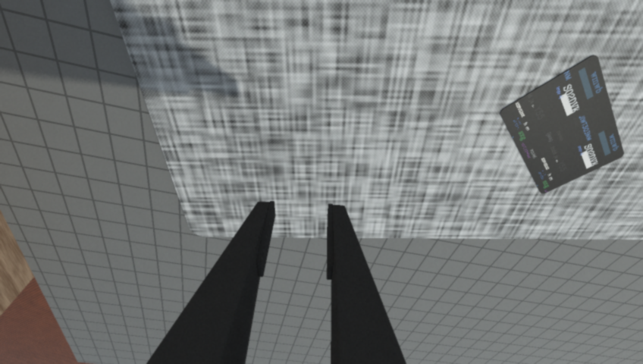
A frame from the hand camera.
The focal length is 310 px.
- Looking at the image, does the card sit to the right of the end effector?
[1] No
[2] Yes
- [2] Yes
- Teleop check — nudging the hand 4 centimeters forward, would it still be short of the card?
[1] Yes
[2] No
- [1] Yes
